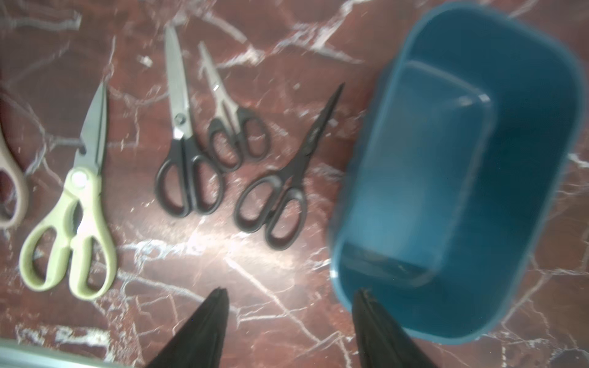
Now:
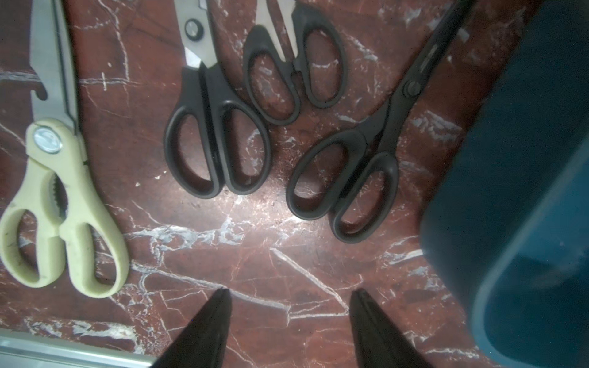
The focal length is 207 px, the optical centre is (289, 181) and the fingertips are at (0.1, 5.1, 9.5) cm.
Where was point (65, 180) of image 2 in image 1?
[84, 205]
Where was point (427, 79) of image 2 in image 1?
[315, 145]
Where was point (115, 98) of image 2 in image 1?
[127, 155]
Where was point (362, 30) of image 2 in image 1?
[277, 120]
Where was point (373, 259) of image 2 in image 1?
[299, 266]
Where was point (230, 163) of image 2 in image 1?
[197, 195]
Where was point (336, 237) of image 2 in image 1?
[270, 247]
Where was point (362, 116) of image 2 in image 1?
[281, 166]
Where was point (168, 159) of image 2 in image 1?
[156, 192]
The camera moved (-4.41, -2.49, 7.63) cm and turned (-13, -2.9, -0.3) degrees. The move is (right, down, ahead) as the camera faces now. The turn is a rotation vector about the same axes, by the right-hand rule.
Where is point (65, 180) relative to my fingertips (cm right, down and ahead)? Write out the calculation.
Match in image 1: (84, 205)
Lens distortion: small
Corrected for the turn = (84, 205) rotated by (13, 2.9, 0.3) degrees = (104, 157)
Shift in x = 104 - 65 = 39 px
Pixels from centre = 104 - 289 = -185 px
Depth = (focal length * move right - pixels from centre * move ahead) / shift = (207 * (-4.41) - (-185) * 7.63) / 39 = (-912.87 - (-1411.55)) / 39 = 498.68 / 39 = 12.8 cm
Right of the camera = (x - centre x) * depth / focal length = (65 - 289) * 12.8 / 207 = -13.9 cm
Down from the camera = (y - centre y) * depth / focal length = (180 - 181) * 12.8 / 207 = -0.1 cm
Offset = (right, down, depth) - fingertips = (-13.9, -0.1, 12.8) - (0.1, 5.1, 9.5) = (-14.0, -5.2, 3.3) cm
Between the fingers? no
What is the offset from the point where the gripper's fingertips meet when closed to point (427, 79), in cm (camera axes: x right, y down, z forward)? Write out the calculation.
Match in image 1: (315, 145)
Lens distortion: small
Corrected for the turn = (315, 145) rotated by (13, 2.9, 0.3) degrees = (328, 93)
Shift in x = 328 - 427 = -99 px
Pixels from centre = 328 - 289 = 39 px
Depth = (focal length * move right - pixels from centre * move ahead) / shift = (207 * (-4.41) - 39 * 7.63) / (-99) = (-912.87 - 297.57) / (-99) = -1210.44 / (-99) = 12.2 cm
Right of the camera ~ 8.1 cm
Down from the camera ~ -5.6 cm
Offset = (right, down, depth) - fingertips = (8.1, -5.6, 12.2) - (0.1, 5.1, 9.5) = (8.0, -10.7, 2.7) cm
Between the fingers? no
